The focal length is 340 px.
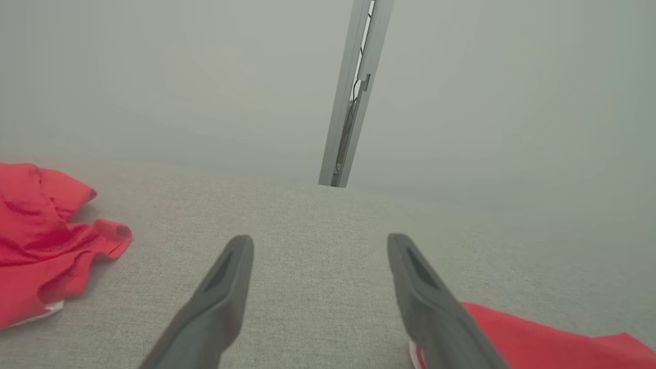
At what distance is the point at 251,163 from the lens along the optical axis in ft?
2.427

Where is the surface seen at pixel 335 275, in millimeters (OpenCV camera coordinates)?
(6, 77, 277)

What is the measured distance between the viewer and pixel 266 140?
724mm

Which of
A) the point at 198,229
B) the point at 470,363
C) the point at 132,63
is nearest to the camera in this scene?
the point at 470,363

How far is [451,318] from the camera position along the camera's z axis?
2.74 inches

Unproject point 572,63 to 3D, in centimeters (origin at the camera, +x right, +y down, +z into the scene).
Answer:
(50.0, -24.8, 70.8)

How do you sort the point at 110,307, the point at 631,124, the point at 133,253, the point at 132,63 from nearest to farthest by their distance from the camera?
the point at 110,307 → the point at 133,253 → the point at 132,63 → the point at 631,124

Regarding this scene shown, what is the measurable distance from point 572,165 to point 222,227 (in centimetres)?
83.0

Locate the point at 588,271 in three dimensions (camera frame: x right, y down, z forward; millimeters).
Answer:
(301, 99, 377)

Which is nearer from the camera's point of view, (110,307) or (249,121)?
(110,307)

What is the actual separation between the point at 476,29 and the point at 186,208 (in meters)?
0.633

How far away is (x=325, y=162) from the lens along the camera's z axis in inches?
29.88

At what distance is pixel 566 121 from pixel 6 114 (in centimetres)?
117.2

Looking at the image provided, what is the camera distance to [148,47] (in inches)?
25.08

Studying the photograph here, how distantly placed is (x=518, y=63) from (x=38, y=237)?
80.7cm

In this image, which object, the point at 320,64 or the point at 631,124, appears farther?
the point at 631,124

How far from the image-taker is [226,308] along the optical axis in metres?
0.075

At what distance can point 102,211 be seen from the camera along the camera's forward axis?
1.001ft

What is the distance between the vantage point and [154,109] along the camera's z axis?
0.680 metres

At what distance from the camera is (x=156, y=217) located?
312mm

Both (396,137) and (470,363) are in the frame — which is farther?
(396,137)

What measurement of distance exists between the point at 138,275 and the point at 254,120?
1.665 feet

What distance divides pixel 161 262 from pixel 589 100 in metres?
0.877
